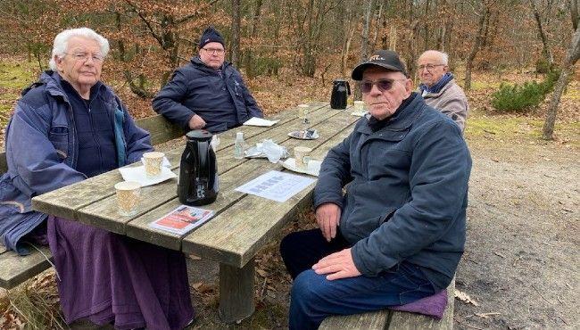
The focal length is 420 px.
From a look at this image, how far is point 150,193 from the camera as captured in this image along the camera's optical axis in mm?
2248

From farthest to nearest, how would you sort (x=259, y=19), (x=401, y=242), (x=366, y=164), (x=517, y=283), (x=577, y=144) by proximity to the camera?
(x=259, y=19) → (x=577, y=144) → (x=517, y=283) → (x=366, y=164) → (x=401, y=242)

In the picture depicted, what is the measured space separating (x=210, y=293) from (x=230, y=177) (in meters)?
1.12

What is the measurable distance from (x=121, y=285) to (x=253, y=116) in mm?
2944

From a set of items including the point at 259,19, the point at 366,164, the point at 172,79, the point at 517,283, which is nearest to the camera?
the point at 366,164

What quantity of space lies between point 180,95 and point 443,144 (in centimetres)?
311

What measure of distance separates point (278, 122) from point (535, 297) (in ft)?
9.00

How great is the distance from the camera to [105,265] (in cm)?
226

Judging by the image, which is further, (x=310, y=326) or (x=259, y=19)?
(x=259, y=19)

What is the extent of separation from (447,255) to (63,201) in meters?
1.86

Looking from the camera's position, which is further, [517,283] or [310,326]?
[517,283]

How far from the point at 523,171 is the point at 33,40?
1012 centimetres

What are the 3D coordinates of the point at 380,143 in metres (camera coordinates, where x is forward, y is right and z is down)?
(2.15, 0.46, -0.11)

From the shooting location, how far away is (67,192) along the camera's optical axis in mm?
2209

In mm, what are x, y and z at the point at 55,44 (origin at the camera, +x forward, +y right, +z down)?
(2764, -1537, -793)

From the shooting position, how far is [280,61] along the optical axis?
1673 cm

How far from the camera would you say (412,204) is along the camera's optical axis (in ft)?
6.07

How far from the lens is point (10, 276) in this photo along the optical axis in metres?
2.11

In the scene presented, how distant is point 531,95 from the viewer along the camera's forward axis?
1034 cm

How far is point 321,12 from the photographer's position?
17438mm

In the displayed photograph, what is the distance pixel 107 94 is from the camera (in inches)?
116

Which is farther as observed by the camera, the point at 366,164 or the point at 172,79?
the point at 172,79

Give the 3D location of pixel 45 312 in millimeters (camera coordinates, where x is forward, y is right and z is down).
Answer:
(2615, -1515, 917)
